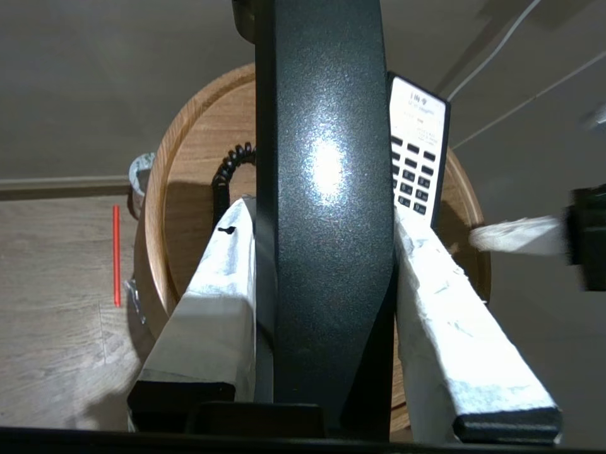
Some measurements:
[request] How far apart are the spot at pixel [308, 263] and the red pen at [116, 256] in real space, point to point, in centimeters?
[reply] Approximately 90.0 cm.
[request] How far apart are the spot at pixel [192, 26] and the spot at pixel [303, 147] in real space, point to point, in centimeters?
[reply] Approximately 48.1 cm.
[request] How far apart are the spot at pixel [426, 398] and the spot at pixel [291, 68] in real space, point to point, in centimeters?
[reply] Approximately 7.5 cm.
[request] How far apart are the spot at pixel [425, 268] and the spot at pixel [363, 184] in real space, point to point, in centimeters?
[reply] Approximately 2.4 cm.
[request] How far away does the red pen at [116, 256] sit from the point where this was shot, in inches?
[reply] Looks like 34.9 in.
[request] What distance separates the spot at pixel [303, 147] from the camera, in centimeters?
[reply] Approximately 9.4 cm.
